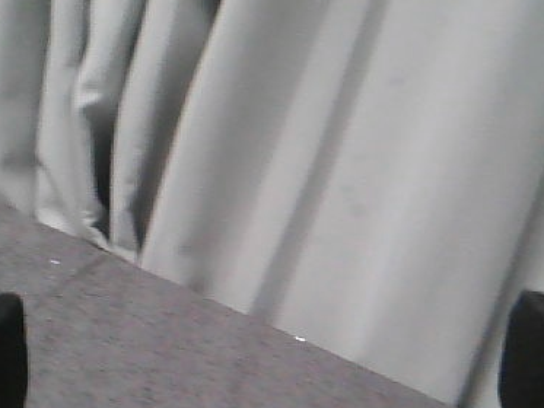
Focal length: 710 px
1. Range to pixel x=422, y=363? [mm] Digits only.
582
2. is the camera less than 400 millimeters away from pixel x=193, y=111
no
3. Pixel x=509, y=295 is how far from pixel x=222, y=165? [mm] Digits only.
249
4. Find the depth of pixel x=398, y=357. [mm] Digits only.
586
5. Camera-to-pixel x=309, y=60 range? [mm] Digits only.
565
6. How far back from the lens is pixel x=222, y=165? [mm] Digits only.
589
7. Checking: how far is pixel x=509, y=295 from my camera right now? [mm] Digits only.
564
